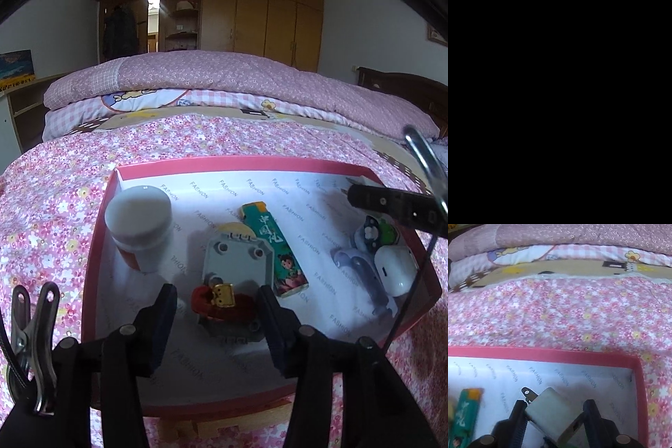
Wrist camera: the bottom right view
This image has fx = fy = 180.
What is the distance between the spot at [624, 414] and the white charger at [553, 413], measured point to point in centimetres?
7.8
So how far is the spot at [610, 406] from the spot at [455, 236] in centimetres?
159.2
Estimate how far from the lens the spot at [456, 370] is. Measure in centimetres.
20.4
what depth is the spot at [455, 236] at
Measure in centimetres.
114.7
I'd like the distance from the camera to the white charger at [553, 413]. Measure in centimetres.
9.8
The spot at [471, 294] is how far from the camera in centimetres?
38.5
